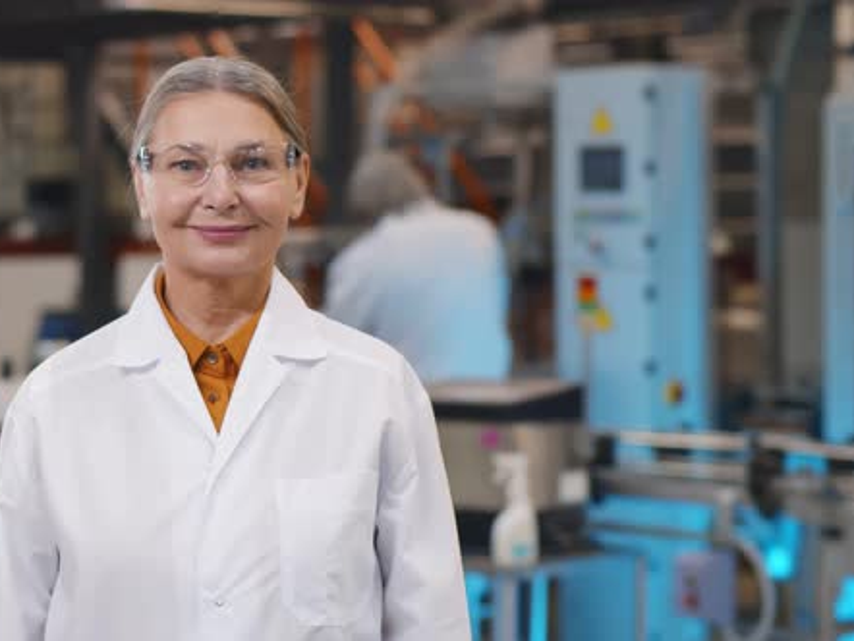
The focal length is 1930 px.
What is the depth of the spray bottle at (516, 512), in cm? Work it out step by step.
Edge pixels: (514, 451), (514, 568)
Physical span ≈ 27.8 cm
Apparent span = 568 - 451 = 117 px
Distance = focal length · physical span / apparent span = 1930 · 27.8 / 117 = 458.6 cm
